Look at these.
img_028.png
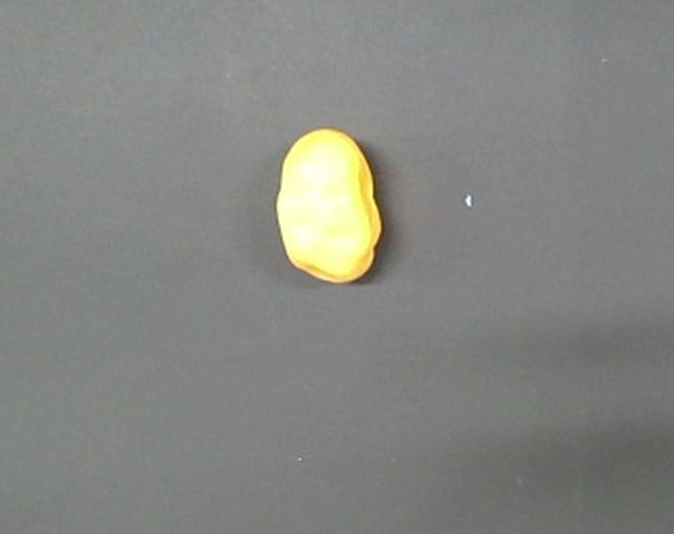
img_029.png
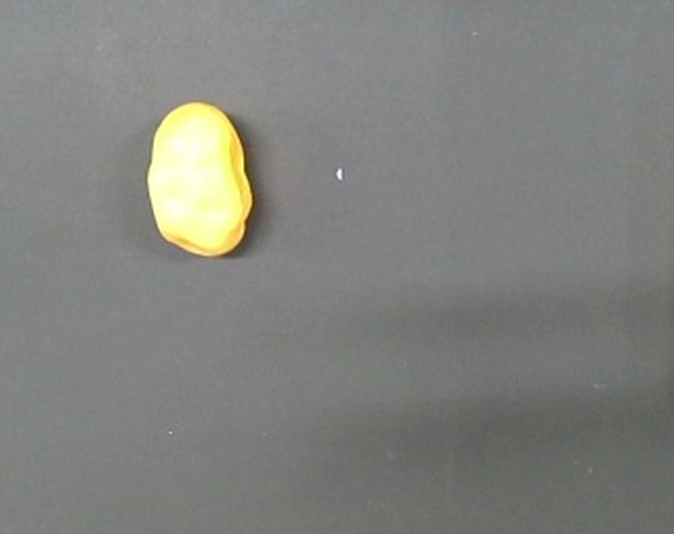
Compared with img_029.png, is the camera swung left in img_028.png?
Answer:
yes
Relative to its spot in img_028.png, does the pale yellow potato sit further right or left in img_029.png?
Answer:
left
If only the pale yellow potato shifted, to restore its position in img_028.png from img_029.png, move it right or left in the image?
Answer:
right
